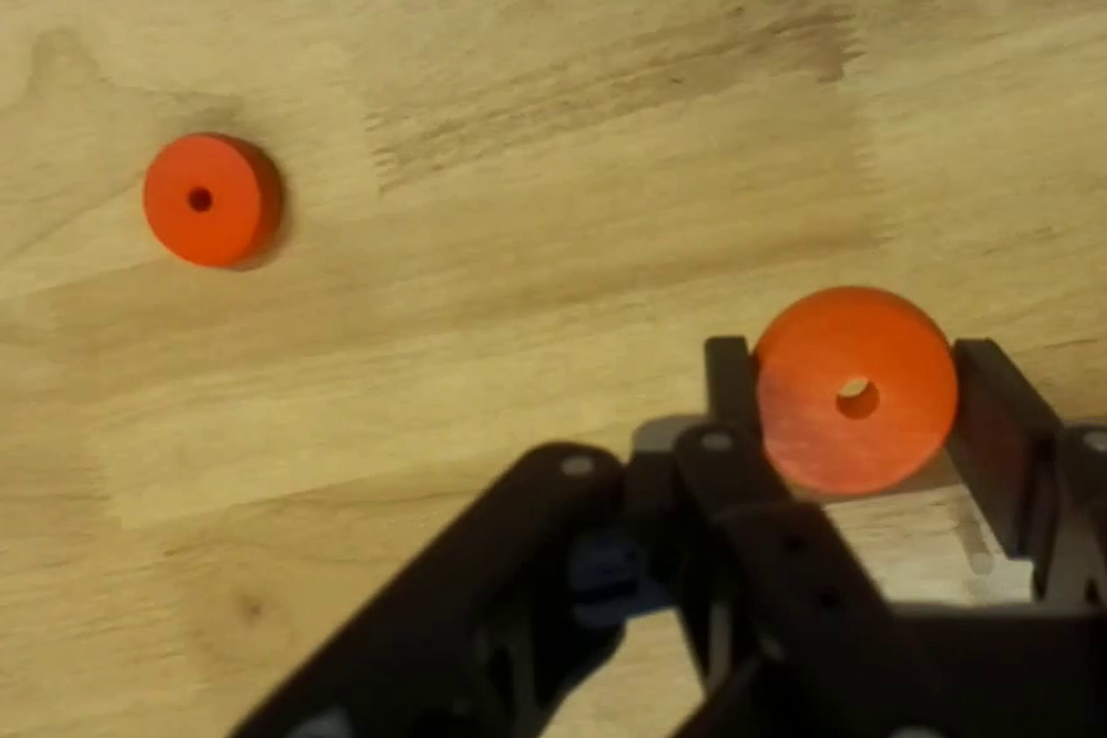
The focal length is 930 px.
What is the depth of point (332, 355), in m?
0.267
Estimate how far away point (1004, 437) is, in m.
0.140
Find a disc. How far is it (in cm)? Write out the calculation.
Location: (817, 391)
Edge pixels: (858, 286), (858, 495)
Span in the image = 495 - 286 = 209 px
Physical span: about 3.5 cm
Distance from the camera = focal length * physical span / span in the image = 930 * 3.5 / 209 = 15.6 cm
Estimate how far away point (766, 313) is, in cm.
25.0
